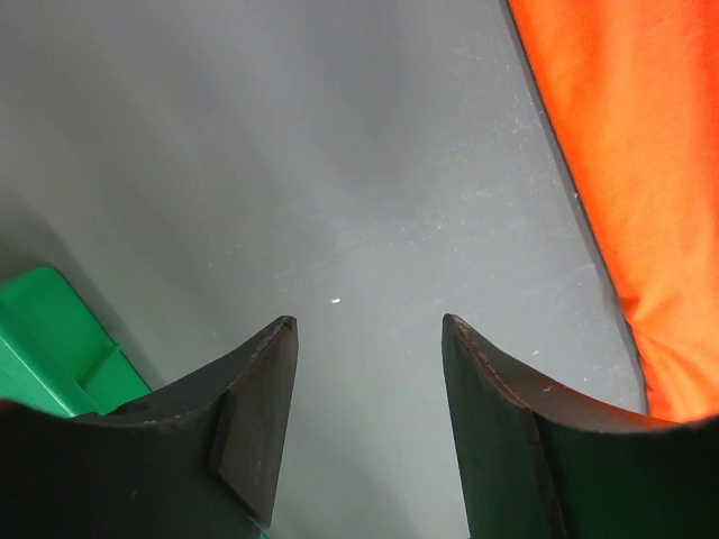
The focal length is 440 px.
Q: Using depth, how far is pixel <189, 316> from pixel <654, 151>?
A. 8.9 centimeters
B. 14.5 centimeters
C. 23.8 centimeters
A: C.
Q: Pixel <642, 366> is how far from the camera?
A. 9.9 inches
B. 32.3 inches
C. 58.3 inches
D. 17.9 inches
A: A.
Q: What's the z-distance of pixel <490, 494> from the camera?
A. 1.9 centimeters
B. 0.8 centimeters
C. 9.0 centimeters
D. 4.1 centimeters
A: C.
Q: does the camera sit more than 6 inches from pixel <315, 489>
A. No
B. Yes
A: B.
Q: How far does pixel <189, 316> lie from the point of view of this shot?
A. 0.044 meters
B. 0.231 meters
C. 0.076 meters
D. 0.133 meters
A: B.
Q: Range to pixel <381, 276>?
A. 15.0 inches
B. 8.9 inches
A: B.
